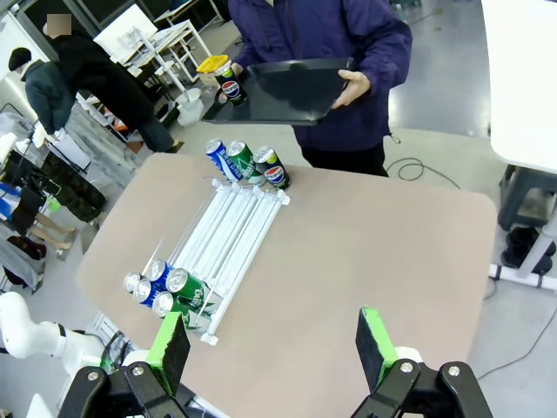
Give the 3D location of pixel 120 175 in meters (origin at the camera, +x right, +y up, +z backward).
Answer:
(-1.253, 0.314, -2.271)

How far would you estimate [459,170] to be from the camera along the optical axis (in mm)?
1606

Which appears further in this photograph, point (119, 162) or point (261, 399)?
point (119, 162)

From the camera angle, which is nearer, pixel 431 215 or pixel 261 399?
pixel 261 399

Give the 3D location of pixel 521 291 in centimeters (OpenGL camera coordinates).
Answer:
(116.5, -36.5, -116.5)

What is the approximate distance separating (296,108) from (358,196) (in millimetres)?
235

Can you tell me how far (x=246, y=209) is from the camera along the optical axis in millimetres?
788

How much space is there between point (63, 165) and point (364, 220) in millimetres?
2702

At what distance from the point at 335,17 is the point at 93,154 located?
208.9 cm

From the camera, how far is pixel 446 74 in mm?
2052

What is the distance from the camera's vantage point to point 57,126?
169.2 centimetres

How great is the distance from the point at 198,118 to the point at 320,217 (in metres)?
2.684

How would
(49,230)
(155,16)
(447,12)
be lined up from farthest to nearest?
(155,16)
(49,230)
(447,12)

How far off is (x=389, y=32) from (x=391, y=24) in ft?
0.068

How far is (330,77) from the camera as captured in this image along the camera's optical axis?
0.661 m

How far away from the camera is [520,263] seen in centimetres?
118.8

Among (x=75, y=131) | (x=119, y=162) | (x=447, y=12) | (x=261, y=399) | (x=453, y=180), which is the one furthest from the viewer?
(x=447, y=12)

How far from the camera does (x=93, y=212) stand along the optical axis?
2739mm

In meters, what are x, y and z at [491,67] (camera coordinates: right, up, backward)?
(0.658, 0.457, -0.744)

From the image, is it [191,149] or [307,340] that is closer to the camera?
[307,340]

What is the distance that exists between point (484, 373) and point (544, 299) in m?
0.469

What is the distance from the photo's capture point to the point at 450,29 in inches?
92.36

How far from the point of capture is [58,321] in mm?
2460
